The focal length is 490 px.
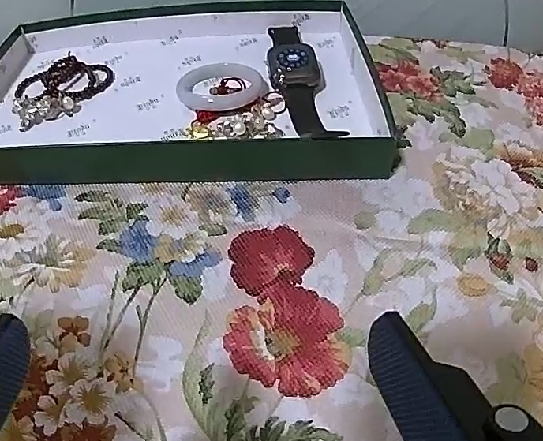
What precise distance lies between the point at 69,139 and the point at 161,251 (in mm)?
135

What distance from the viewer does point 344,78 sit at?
0.389 m

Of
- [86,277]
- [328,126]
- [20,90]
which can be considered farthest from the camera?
[20,90]

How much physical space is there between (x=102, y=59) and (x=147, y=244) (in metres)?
0.235

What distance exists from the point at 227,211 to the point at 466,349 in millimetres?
159

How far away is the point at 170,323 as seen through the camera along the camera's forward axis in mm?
240

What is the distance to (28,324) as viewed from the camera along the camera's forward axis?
233 mm

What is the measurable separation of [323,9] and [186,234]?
0.271m

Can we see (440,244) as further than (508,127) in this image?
No

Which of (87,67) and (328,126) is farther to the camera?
(87,67)

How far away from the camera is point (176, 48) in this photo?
42.4 centimetres

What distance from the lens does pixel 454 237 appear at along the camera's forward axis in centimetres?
27.9

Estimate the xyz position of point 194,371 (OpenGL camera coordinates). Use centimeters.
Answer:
(-3.5, -7.2, -22.2)

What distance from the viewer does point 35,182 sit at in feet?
0.997

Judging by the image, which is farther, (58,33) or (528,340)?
(58,33)

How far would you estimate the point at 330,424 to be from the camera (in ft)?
0.673

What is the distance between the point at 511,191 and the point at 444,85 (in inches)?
5.09

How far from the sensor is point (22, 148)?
0.915 feet

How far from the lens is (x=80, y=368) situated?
0.719ft

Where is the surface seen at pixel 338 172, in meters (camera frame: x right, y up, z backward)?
(0.042, 0.030, -0.304)

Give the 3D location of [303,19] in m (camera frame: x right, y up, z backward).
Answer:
(0.034, 0.188, -0.429)

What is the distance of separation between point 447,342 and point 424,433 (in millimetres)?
155

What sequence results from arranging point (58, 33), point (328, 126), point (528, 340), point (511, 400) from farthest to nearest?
point (58, 33) > point (328, 126) > point (528, 340) > point (511, 400)
